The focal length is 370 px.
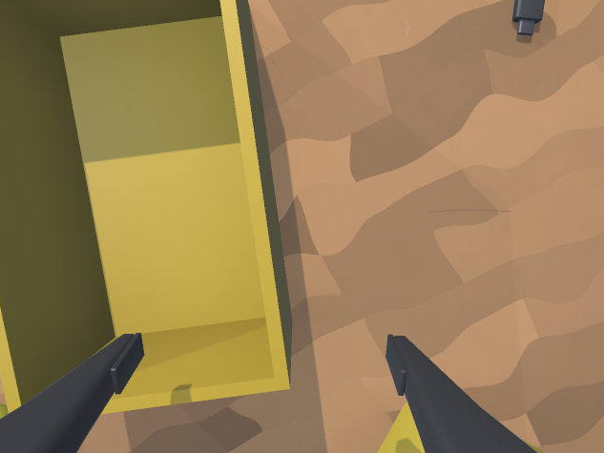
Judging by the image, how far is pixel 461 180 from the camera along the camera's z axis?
0.205m

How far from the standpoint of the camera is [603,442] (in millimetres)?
221

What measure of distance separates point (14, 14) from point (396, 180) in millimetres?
194

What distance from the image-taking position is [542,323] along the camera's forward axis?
213 mm

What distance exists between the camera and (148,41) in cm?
19.3

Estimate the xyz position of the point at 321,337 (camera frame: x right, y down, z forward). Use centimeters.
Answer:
(1.1, 6.4, 21.2)

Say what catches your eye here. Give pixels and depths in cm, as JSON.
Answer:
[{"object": "bin", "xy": [136, 198], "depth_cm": 20.1}, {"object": "plug", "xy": [528, 13], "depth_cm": 19.2}]

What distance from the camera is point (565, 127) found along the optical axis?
0.666ft

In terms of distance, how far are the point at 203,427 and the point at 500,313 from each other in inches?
7.28

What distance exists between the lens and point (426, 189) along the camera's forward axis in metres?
0.205

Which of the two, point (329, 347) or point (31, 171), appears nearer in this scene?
point (31, 171)

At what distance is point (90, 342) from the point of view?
0.604 feet

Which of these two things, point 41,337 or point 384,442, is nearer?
point 41,337

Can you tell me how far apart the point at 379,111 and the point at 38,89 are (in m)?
0.166

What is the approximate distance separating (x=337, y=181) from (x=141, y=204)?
107mm

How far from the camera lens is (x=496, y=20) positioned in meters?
0.197

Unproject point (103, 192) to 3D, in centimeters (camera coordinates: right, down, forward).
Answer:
(-10.7, -1.9, 20.0)
